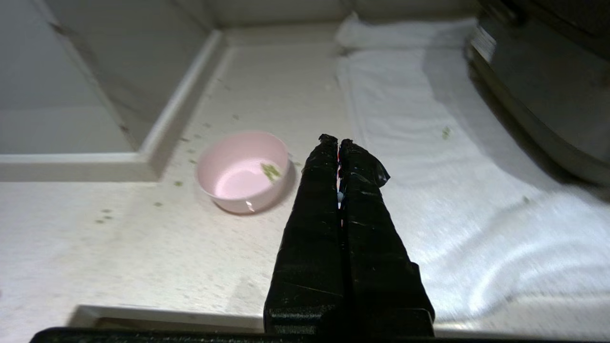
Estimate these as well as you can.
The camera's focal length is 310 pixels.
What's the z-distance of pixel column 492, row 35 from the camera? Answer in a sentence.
The range from the camera to pixel column 492, row 35 is 16.3 inches.
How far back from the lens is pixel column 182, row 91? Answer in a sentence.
The scene depth at pixel column 182, row 91 is 20.4 inches.
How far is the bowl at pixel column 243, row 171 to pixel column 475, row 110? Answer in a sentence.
The segment joining the bowl at pixel column 243, row 171 and pixel column 475, row 110 has a length of 13.9 inches.
